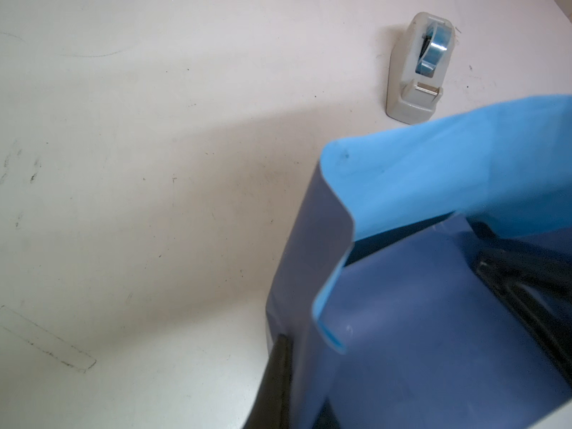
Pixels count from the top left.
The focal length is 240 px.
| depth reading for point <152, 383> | 7.9 inches |
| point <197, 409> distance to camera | 7.8 inches |
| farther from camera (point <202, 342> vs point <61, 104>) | Point <61, 104> |
